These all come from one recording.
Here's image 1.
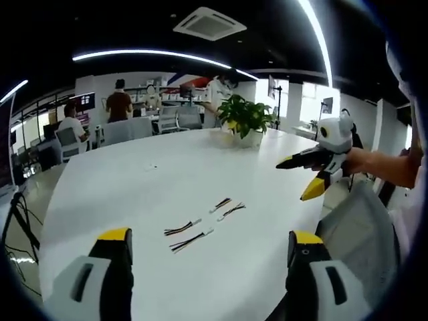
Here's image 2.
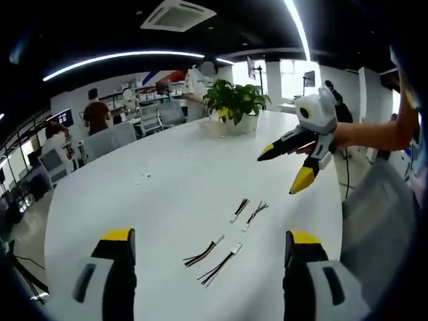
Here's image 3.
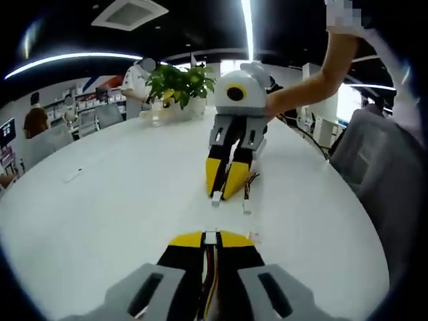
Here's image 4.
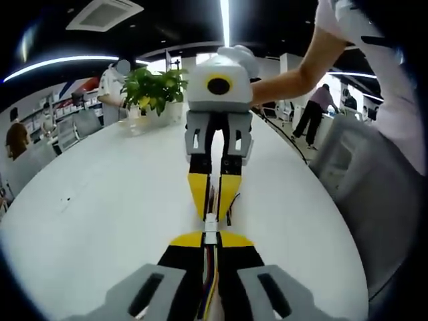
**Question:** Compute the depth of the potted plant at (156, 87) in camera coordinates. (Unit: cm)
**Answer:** 53

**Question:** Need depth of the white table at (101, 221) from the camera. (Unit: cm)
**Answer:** 17

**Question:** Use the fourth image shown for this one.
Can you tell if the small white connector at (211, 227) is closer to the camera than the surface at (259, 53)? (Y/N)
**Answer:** Y

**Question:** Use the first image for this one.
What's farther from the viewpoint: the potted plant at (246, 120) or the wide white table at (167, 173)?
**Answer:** potted plant

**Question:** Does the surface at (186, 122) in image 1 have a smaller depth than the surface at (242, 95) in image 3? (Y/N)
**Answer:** N

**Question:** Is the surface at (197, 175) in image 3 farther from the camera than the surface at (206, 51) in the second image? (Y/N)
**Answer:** N

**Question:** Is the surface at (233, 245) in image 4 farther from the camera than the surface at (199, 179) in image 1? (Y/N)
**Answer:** N

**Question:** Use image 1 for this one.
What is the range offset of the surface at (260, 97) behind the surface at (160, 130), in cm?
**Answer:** 262

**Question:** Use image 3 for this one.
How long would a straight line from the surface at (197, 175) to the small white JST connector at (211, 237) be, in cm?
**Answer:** 12

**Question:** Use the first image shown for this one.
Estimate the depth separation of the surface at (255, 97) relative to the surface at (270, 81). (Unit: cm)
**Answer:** 397

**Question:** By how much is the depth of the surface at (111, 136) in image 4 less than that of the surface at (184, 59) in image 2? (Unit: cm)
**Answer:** 403

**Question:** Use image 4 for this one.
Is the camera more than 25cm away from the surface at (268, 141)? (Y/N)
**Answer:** Y

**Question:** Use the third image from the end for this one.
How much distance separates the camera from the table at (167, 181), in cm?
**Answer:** 43

